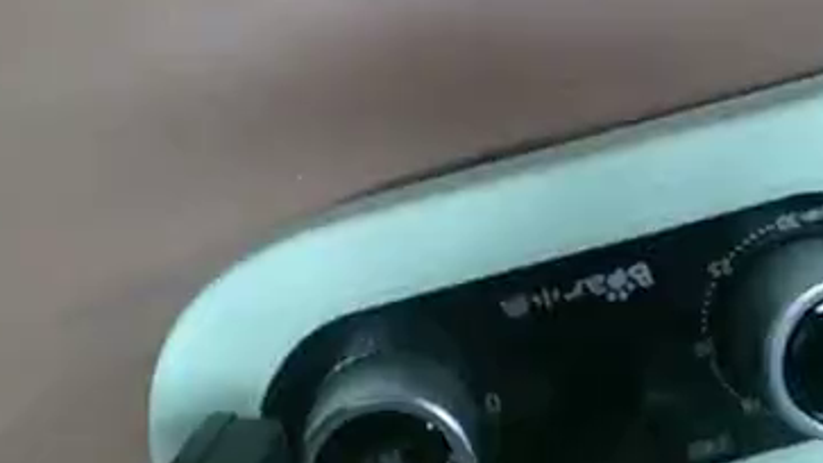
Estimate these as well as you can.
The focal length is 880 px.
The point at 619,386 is 54 mm above the tabletop.
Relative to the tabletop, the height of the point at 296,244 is 52 mm.
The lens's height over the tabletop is 216 mm.
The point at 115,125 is 0 mm above the tabletop.
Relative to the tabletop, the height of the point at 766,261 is 59 mm.
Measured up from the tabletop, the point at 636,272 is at 54 mm.
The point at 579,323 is 54 mm above the tabletop.
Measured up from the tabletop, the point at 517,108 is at 0 mm.
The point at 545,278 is 54 mm above the tabletop.
